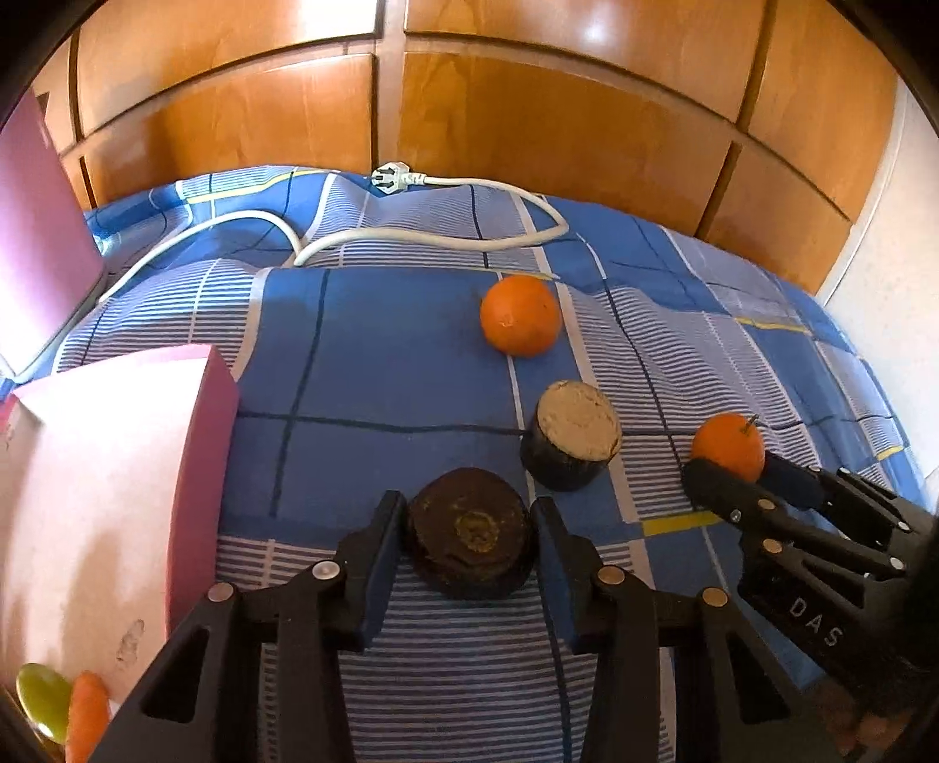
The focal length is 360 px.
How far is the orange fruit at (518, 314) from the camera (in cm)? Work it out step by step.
Physical size ~ 3.8 cm
Edges: (504, 278), (535, 355)
Size in pixels = sqrt((535 - 504)**2 + (355 - 278)**2) = 83 px
Distance from the camera = focal length * physical size / size in pixels = 360 * 3.8 / 83 = 16.5 cm
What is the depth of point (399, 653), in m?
0.088
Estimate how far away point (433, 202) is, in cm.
24.3
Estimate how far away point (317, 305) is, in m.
0.163
